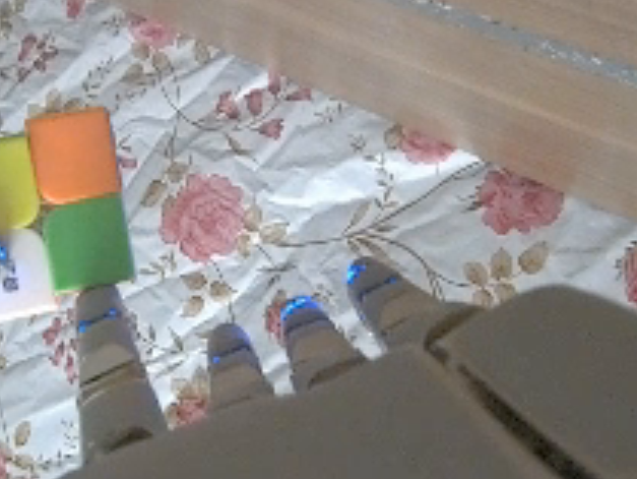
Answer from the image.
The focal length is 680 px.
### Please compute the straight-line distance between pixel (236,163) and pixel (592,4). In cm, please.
40.3 cm

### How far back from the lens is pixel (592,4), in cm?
26.5 cm

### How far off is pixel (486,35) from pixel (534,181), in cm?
24.8 cm

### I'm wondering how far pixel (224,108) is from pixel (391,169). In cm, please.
16.5 cm

